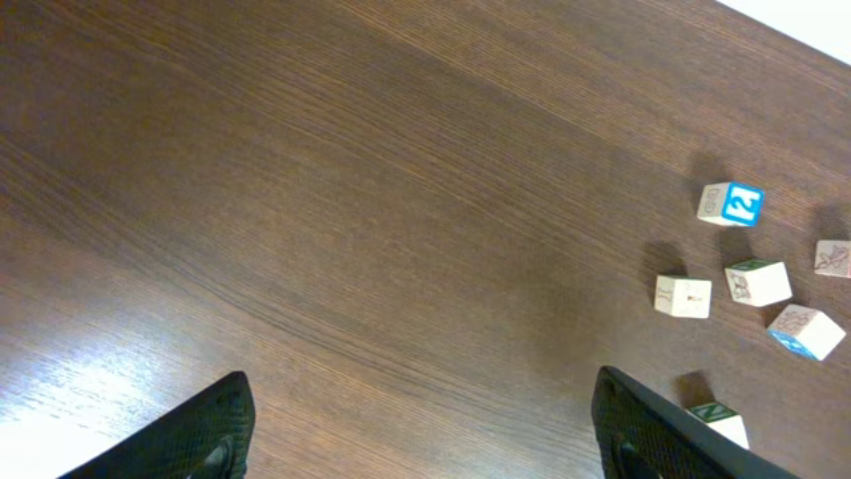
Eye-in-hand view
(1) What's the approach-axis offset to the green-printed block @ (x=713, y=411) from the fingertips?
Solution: That'd be 195 mm.
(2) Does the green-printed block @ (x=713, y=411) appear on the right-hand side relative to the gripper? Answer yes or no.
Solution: Yes
